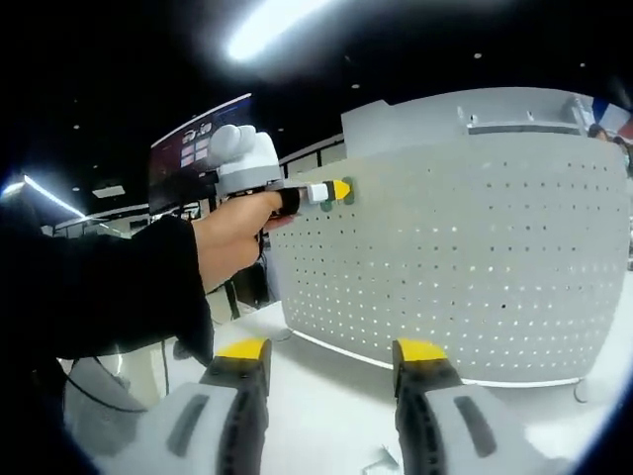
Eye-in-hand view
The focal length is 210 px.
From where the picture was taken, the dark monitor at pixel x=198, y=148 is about 62.2 centimeters away.
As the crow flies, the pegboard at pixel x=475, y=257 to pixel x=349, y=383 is 28.7 centimeters.
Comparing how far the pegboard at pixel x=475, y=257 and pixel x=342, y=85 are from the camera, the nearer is the pegboard at pixel x=475, y=257.
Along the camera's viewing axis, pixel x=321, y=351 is 41.6 centimeters out.
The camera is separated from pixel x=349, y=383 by 30.7 centimeters.
